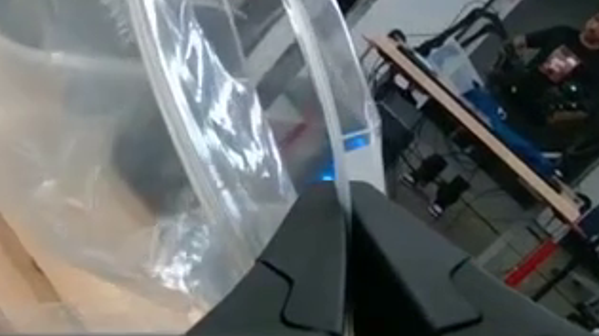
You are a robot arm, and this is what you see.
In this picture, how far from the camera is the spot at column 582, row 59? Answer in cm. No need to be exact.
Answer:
The depth is 313 centimetres.
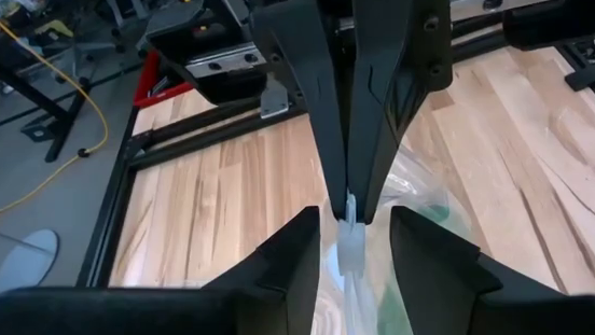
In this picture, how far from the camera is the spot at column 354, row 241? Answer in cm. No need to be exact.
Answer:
The depth is 12 centimetres.
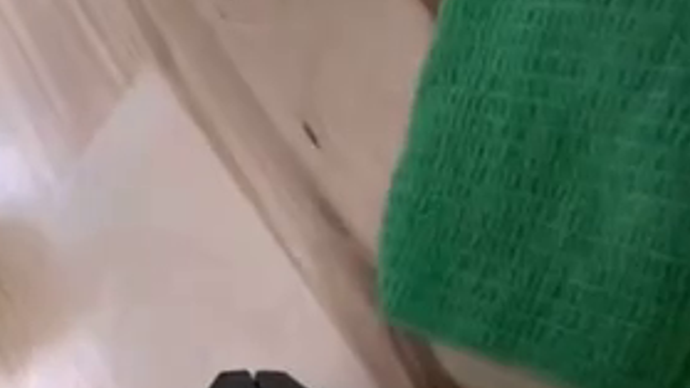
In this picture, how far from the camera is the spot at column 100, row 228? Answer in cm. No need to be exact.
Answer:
The depth is 15 centimetres.
